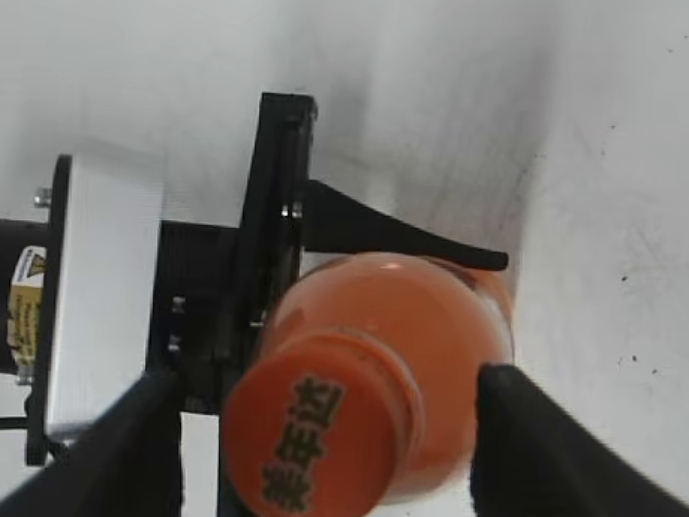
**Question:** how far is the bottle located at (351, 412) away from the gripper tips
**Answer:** The fingertips are 8 millimeters from the bottle located at (351, 412).

